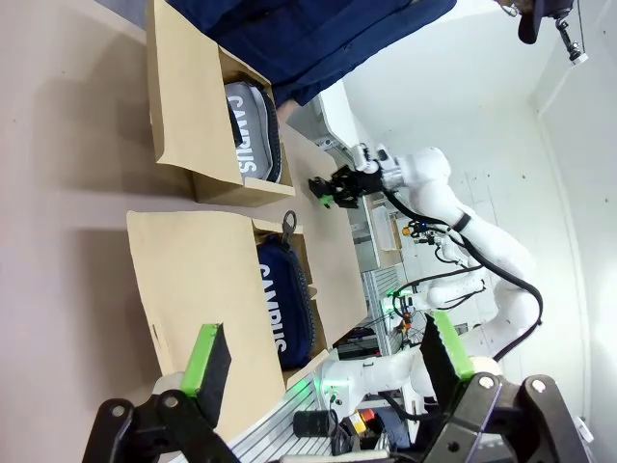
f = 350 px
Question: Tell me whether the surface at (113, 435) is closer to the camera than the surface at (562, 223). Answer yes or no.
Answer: Yes.

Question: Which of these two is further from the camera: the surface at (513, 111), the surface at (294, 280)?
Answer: The surface at (513, 111).

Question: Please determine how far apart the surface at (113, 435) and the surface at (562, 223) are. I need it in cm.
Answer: 391.4 cm.

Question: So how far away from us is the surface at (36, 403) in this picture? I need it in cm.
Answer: 21.4 cm.

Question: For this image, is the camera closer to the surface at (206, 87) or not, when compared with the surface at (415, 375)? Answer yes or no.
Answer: Yes.

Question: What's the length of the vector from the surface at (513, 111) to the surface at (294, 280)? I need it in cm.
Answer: 366.3 cm.

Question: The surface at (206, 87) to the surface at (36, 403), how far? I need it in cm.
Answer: 41.9 cm.

